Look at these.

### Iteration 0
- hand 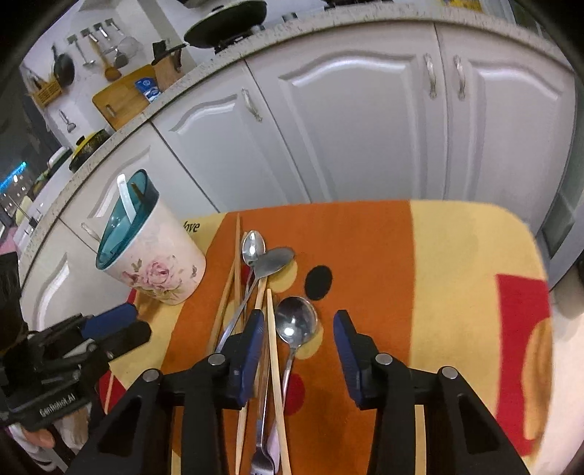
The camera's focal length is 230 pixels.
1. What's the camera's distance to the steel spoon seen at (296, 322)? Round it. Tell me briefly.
Close to 18 centimeters.
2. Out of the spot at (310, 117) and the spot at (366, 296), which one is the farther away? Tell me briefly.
That's the spot at (310, 117).
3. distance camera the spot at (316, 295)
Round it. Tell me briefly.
20 centimeters, roughly.
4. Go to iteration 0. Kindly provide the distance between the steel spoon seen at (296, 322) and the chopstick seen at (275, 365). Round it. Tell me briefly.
approx 4 centimeters

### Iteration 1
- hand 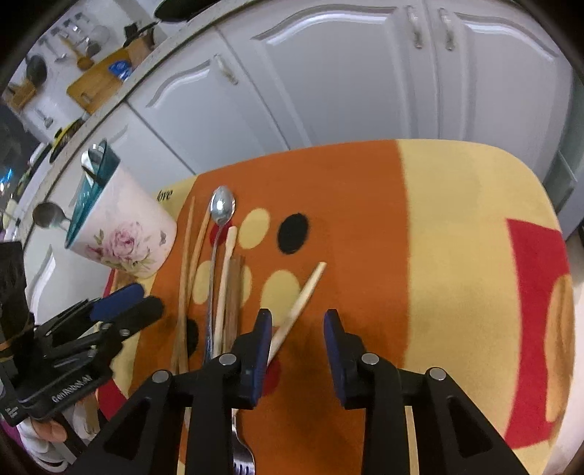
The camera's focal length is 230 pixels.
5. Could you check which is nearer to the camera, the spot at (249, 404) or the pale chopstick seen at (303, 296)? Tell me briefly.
I'd say the spot at (249, 404).
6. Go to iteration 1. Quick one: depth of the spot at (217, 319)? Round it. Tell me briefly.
That's 17 centimeters.
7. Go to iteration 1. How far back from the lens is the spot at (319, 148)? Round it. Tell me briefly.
About 21 centimeters.

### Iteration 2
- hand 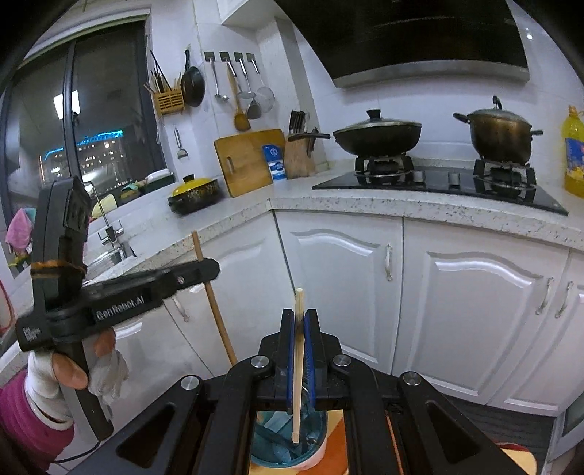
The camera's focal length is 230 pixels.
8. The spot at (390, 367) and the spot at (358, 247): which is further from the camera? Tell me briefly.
The spot at (390, 367).
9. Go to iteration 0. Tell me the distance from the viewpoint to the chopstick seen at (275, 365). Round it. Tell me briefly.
Somewhere near 17 centimeters.

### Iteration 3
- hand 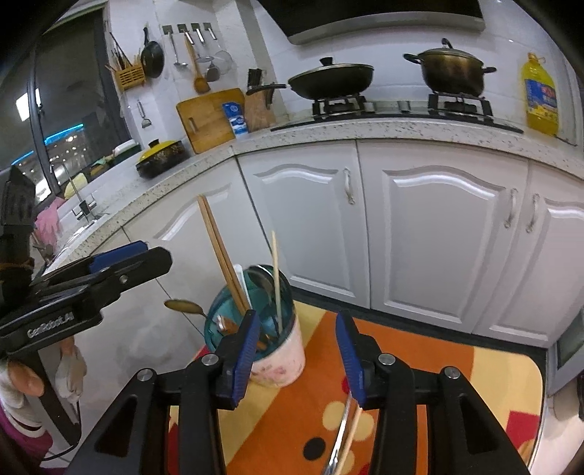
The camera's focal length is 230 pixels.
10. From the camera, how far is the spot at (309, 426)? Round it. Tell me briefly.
About 24 centimeters.
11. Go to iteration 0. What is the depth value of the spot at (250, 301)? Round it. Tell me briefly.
23 centimeters or so.
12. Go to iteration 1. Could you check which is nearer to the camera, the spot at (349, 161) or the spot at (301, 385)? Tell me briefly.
The spot at (301, 385) is nearer the lens.

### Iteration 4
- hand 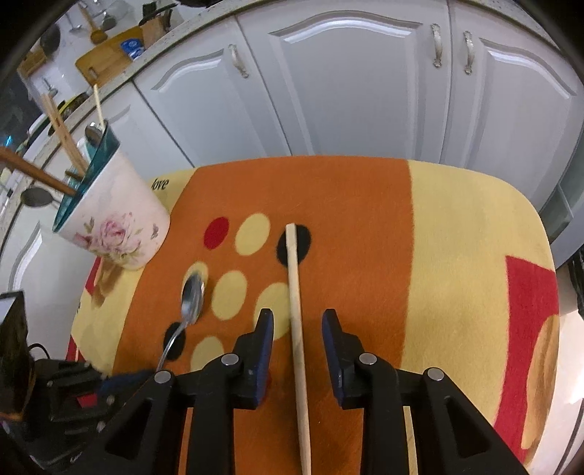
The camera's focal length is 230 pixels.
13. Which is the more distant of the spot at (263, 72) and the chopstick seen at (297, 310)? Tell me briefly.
My answer is the spot at (263, 72).
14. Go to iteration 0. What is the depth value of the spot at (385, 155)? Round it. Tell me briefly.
Maybe 51 centimeters.
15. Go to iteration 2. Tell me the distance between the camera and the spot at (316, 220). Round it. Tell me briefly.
It's roughly 66 centimeters from the lens.

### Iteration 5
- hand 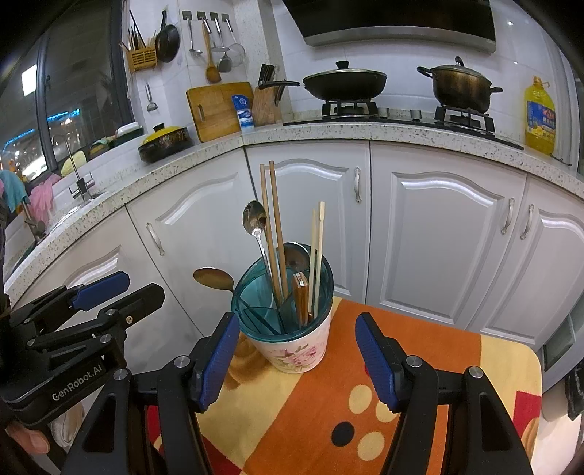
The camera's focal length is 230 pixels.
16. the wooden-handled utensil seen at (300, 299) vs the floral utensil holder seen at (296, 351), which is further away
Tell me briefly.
That's the floral utensil holder.
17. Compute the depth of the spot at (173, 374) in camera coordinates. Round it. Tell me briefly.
Estimated at 7 centimeters.
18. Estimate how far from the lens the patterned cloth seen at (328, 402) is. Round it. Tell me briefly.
25 centimeters.
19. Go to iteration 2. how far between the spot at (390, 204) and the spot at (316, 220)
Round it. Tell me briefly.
Just about 25 centimeters.
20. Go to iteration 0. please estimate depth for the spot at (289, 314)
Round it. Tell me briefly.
I'd estimate 18 centimeters.
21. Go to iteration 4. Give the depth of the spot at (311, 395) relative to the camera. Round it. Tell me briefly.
12 centimeters.
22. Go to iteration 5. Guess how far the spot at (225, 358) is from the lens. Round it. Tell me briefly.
Maybe 9 centimeters.
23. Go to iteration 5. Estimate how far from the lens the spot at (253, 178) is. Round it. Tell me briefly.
The depth is 80 centimeters.
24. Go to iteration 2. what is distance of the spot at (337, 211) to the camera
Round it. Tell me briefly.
Close to 60 centimeters.
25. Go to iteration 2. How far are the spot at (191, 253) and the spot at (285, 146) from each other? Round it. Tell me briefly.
Roughly 72 centimeters in a straight line.
